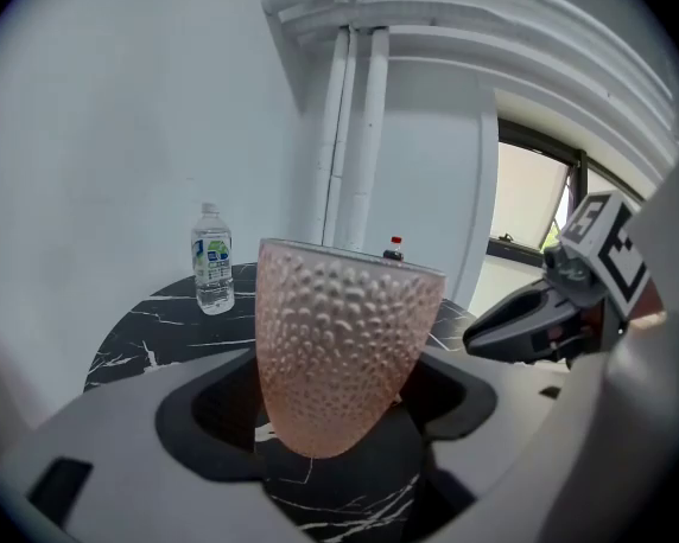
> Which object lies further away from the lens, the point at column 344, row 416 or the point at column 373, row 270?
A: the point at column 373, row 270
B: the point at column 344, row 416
B
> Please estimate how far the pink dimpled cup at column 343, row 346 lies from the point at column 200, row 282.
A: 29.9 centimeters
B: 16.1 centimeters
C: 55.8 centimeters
A
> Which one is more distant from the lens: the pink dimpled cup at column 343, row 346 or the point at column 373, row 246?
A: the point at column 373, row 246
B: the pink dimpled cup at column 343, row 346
A
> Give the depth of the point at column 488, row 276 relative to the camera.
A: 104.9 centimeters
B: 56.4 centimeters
A
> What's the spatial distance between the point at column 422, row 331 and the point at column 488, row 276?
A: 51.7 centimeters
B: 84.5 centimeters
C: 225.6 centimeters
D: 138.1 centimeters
D
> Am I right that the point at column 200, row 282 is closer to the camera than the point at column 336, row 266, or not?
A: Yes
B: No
B
